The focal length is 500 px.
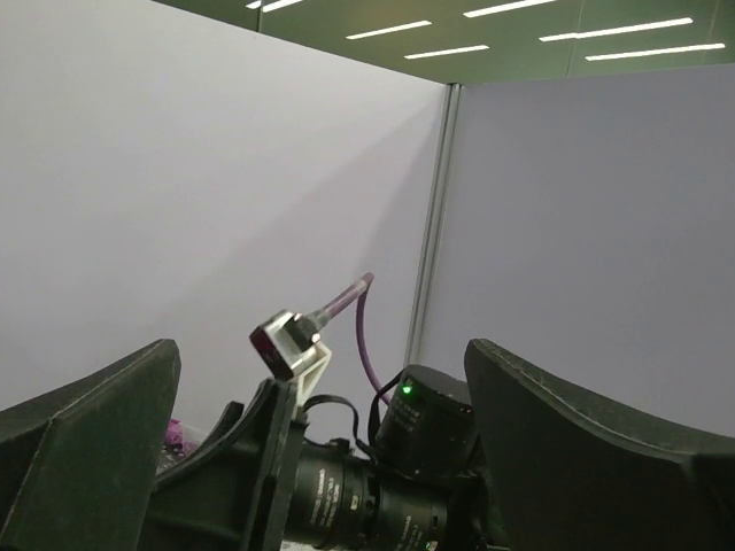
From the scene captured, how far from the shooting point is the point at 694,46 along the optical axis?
299.8 centimetres

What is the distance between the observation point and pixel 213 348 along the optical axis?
0.931 metres

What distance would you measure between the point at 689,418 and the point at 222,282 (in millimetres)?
839

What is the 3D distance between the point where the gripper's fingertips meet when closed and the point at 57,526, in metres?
0.084

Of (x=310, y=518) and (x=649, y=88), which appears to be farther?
(x=649, y=88)

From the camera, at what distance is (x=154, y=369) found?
0.399 ft

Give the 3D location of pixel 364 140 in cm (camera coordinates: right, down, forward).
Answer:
(-0.9, -29.0, 106.6)

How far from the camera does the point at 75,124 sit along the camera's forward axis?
2.299 feet

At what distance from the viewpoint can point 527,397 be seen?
10.5 centimetres

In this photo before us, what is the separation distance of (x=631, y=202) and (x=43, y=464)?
988 millimetres

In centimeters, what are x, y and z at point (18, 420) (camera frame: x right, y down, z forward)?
(-5.8, 2.4, 7.8)

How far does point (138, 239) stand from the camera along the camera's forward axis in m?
0.796

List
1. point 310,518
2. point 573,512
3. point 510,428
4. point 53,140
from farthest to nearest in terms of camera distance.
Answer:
point 53,140, point 310,518, point 510,428, point 573,512

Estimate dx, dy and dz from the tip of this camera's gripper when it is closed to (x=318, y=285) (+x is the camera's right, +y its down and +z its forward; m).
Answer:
(-0.095, 0.001, 0.919)

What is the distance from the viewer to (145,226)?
0.800 metres

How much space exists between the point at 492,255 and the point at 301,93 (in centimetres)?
53.5

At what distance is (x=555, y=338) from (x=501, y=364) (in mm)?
963

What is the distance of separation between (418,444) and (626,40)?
317.0cm

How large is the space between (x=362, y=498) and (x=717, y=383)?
0.765 m

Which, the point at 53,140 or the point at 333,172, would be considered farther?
the point at 333,172

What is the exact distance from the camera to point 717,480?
56 mm

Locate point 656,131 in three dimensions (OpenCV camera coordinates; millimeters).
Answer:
(486, -244, 868)

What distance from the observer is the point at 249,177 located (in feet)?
2.983

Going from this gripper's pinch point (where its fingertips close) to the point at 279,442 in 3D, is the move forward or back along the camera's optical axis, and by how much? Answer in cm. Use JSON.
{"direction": "forward", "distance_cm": 10.4}

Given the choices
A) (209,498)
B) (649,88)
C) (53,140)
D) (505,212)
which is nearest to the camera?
(209,498)

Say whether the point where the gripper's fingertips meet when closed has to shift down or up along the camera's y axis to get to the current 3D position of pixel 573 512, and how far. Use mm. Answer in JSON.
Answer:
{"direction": "down", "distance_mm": 20}
